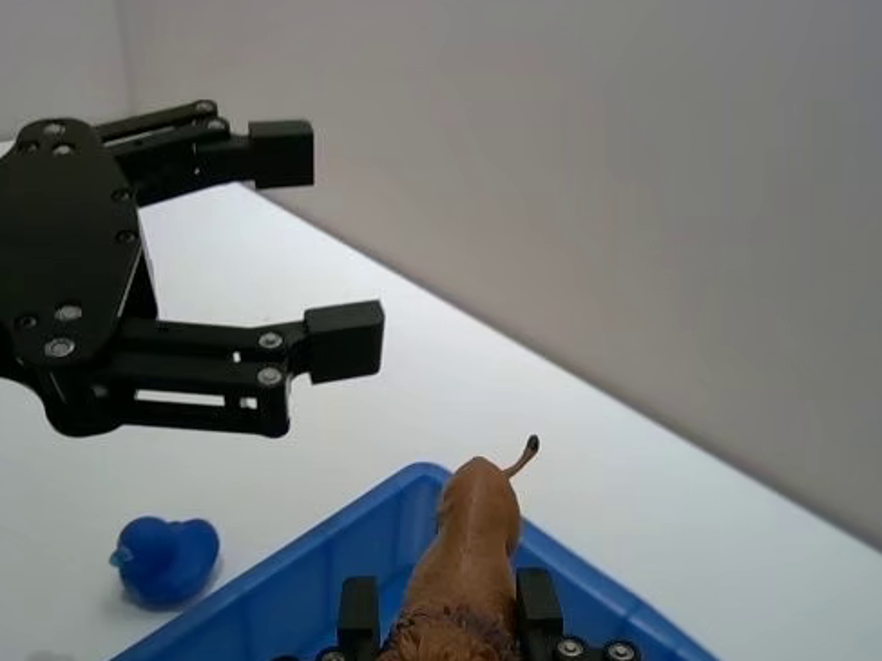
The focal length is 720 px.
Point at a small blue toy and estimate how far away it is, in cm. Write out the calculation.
Pixel: (167, 558)
Edge pixels: (111, 561), (216, 565)
Apparent span = sqrt((216 - 111)**2 + (565 - 561)**2) = 105 px
Physical span ~ 5.1 cm
Depth = focal length * physical span / apparent span = 720 * 5.1 / 105 = 35.0 cm
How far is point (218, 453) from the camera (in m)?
0.46
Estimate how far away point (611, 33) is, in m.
0.45
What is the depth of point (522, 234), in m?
0.56
